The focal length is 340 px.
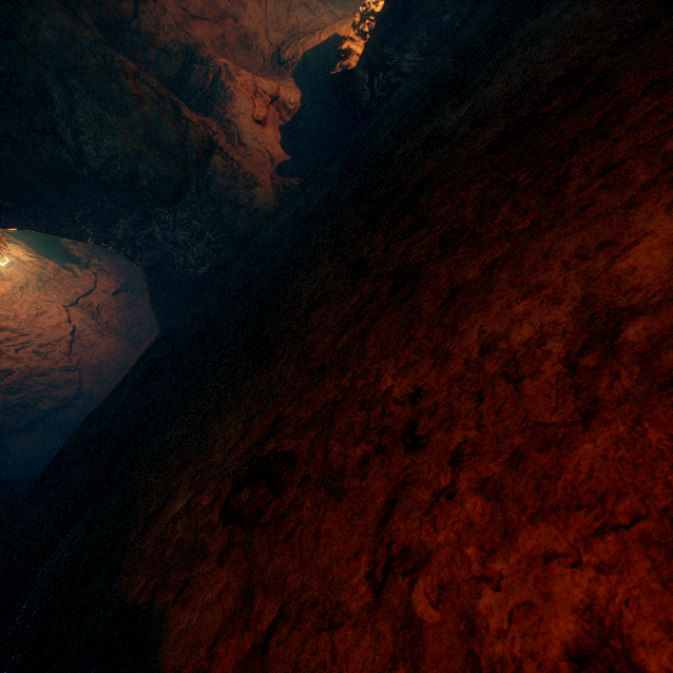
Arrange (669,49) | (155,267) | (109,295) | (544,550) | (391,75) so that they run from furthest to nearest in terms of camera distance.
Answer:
(109,295) → (155,267) → (391,75) → (669,49) → (544,550)

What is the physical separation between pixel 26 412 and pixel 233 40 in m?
11.2

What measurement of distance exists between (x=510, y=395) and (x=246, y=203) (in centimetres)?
565

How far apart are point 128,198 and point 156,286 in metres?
1.84

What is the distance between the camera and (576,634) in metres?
0.35

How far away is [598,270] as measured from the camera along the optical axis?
0.61 metres

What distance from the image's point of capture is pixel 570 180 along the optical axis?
822 millimetres

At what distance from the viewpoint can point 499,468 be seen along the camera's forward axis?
0.53 meters

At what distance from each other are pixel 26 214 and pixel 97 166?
8.51 ft

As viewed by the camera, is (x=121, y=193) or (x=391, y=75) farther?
(x=121, y=193)

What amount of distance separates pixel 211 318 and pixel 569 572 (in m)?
4.27

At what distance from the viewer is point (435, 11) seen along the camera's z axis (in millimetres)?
4819

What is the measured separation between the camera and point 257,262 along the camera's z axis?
433cm

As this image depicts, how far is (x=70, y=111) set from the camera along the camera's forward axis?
179 inches

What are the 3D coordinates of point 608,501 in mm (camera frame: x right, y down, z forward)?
(332, 202, 413)

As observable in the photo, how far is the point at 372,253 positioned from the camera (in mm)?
1486

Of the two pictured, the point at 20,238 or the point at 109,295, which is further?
the point at 109,295

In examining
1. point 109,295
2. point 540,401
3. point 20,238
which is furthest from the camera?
point 109,295

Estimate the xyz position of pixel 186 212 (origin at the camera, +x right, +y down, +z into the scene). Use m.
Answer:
(-2.53, -2.08, 5.69)

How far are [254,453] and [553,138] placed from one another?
4.46 ft

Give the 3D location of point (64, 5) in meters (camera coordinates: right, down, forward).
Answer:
(-3.66, -4.46, 4.56)

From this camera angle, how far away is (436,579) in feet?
1.62

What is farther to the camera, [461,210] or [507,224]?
[461,210]
